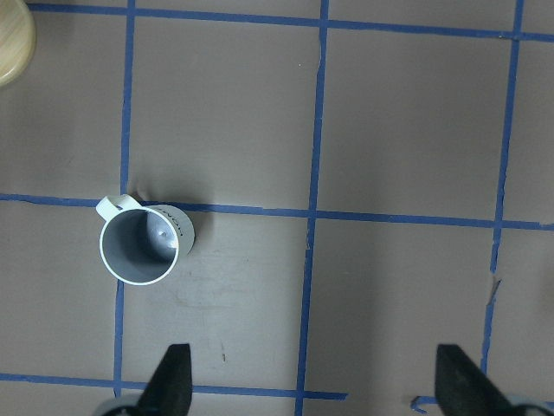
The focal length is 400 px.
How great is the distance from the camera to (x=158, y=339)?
529mm

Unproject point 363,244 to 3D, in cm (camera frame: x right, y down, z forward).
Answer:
(10.9, 4.6, 52.2)

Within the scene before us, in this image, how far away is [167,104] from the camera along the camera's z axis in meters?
0.511

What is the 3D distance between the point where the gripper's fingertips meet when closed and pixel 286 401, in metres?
0.423

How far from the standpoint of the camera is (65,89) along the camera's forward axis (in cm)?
50.9

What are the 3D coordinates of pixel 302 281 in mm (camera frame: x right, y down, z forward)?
(30, 94, 525)

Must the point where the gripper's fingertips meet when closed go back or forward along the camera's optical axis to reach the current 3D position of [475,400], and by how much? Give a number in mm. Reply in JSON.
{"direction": "back", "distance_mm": 45}

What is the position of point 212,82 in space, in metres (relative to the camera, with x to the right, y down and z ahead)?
(-0.085, -0.161, 0.509)

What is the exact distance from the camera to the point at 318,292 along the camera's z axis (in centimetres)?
52.6

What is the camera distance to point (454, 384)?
12.9 cm

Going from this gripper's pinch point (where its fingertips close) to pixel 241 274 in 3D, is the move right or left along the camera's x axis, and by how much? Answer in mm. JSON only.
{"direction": "left", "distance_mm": 62}

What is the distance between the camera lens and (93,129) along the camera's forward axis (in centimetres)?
51.2

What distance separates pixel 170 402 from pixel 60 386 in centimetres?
51.9

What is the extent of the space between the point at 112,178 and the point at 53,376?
27.5 cm

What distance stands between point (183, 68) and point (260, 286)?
295 mm

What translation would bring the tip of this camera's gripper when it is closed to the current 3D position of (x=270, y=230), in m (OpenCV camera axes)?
(-0.024, -0.031, 0.361)

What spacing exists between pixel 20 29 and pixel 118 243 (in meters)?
0.295

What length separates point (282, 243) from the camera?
522 millimetres

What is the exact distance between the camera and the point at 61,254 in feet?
1.713

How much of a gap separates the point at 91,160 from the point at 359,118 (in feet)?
1.141

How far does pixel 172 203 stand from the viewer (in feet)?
1.706

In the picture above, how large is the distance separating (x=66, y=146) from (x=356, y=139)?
0.371 meters
